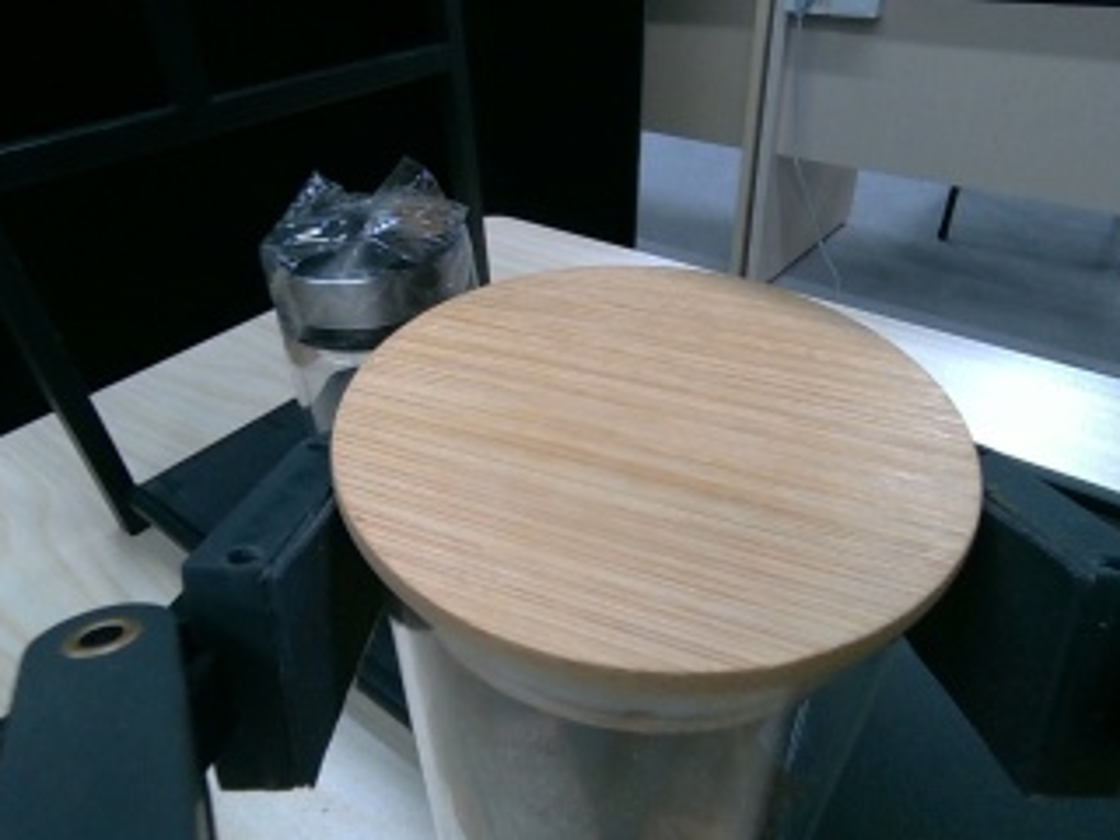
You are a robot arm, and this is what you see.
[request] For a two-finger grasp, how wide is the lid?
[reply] I'd say 52 millimetres.
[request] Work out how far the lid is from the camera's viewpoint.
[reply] Depth: 65 millimetres.
